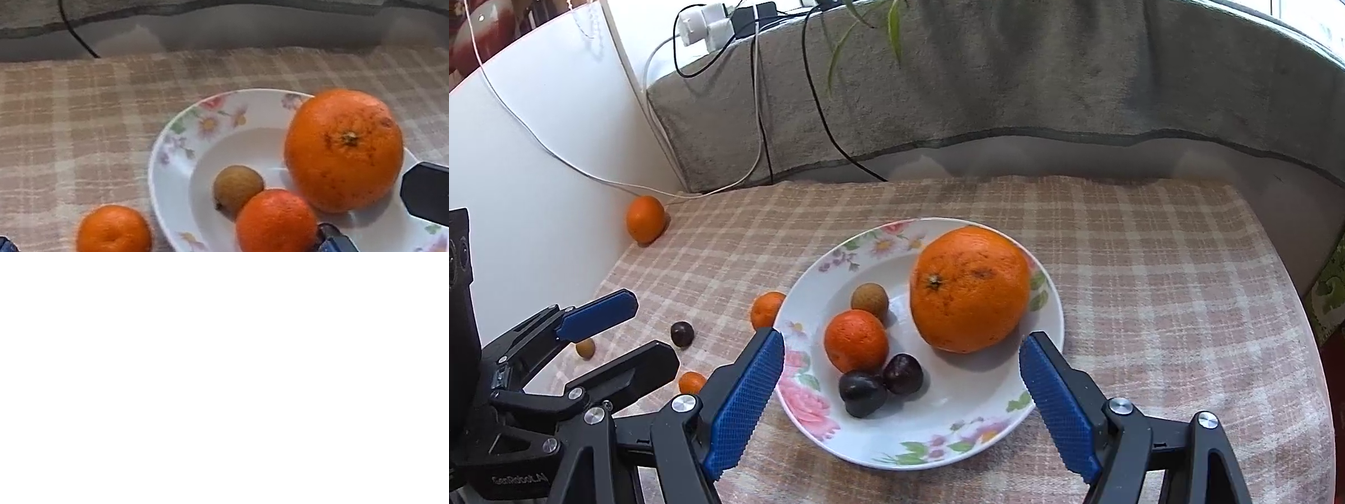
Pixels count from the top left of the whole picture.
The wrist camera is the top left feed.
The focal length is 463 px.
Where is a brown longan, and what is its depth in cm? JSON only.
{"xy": [238, 187], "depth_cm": 24.7}
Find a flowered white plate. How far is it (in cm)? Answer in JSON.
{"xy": [178, 161], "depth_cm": 25.9}
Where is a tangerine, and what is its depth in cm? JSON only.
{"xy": [276, 230], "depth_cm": 21.1}
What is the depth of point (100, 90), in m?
0.35
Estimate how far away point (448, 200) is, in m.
0.13
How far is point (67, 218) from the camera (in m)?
0.25
